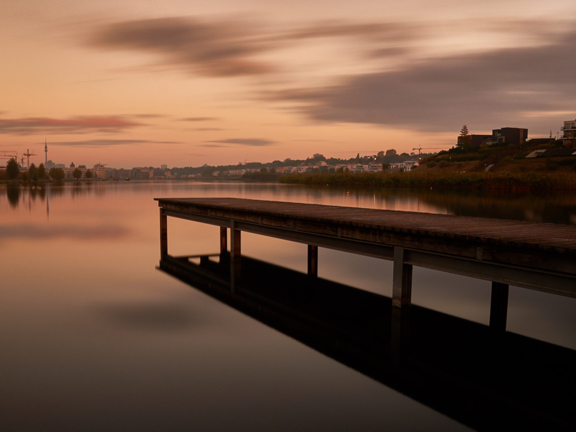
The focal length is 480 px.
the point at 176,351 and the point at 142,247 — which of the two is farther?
the point at 142,247

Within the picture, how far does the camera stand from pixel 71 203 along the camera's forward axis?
42.2 m

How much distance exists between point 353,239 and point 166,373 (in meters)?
4.14

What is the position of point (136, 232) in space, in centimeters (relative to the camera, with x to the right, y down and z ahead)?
(-695, 76, 2183)

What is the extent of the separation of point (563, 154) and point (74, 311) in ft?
271

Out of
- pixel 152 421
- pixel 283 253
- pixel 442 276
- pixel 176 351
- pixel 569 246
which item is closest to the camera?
pixel 152 421

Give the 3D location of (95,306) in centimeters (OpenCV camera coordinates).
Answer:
(-391, 184, 964)

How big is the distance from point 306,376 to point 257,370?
2.25 feet

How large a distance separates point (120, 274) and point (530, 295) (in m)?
10.1

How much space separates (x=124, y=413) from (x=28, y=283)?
25.3ft

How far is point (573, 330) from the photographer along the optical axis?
882cm

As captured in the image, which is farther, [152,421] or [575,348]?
[575,348]

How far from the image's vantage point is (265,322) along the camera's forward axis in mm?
8741

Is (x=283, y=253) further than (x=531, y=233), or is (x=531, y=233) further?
(x=283, y=253)

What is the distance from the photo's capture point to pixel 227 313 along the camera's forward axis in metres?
9.27

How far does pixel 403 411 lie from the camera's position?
5.63m

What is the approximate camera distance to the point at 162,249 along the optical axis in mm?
16274

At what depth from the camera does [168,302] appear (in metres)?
10.1

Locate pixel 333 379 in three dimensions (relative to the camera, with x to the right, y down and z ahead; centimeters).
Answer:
(59, 213, 638)

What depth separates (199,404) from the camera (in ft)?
18.2

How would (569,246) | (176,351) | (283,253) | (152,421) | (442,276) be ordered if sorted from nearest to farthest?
(152,421)
(569,246)
(176,351)
(442,276)
(283,253)

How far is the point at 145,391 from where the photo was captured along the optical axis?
5.78 meters

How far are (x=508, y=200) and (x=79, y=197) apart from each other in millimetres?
42002
